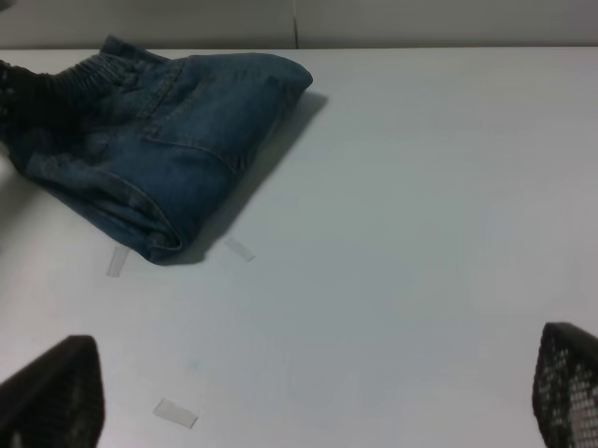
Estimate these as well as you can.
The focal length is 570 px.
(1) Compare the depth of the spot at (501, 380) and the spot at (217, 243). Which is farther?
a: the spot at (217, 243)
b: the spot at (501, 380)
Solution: a: the spot at (217, 243)
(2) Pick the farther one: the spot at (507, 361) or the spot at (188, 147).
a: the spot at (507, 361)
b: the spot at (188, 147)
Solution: b: the spot at (188, 147)
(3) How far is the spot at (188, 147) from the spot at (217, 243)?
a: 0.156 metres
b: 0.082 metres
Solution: b: 0.082 metres
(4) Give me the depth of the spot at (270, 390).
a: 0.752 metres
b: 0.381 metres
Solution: b: 0.381 metres
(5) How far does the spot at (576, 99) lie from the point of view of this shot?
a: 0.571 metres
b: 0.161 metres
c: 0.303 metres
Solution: a: 0.571 metres
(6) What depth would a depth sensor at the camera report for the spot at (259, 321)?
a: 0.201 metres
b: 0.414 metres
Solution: b: 0.414 metres
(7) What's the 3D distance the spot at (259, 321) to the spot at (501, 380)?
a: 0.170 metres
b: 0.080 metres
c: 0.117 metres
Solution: a: 0.170 metres
